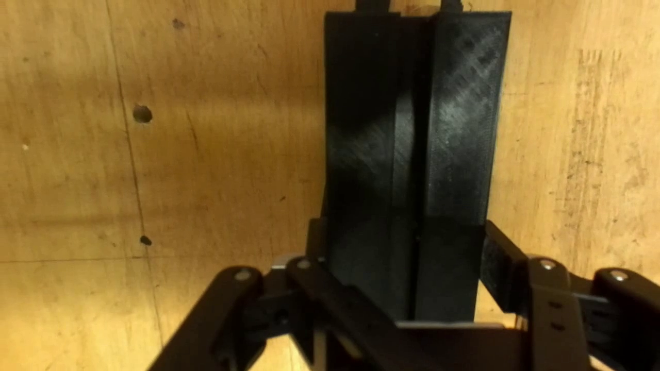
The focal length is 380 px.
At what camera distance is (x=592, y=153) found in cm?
20.5

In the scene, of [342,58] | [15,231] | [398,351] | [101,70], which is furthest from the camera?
[15,231]

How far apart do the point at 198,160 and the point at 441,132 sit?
129 mm

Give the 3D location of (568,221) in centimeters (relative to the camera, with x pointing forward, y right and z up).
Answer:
(21.6, 13.5, -2.0)

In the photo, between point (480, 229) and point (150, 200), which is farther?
point (150, 200)

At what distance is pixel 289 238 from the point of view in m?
0.22

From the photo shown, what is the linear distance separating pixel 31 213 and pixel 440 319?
22.1 centimetres

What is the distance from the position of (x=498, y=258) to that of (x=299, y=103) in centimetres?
11.9

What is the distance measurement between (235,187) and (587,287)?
0.535 feet

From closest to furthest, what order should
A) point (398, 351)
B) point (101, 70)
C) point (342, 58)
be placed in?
point (398, 351) → point (342, 58) → point (101, 70)

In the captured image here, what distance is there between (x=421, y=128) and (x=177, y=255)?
15.6 centimetres

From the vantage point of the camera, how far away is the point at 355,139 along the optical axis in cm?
13.9

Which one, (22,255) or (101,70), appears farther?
(22,255)

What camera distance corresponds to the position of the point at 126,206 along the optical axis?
0.686ft

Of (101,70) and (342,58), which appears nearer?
(342,58)

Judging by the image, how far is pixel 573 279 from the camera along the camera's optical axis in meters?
0.12

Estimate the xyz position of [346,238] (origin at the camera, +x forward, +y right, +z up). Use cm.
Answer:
(15.0, 0.6, -2.0)

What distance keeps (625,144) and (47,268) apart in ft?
1.08

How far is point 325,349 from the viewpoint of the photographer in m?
0.10

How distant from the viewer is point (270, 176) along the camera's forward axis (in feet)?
0.68

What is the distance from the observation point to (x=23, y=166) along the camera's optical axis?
0.20 m

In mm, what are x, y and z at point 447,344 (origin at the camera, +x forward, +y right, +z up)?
(90, 27, -37)

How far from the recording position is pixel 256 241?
0.22 metres
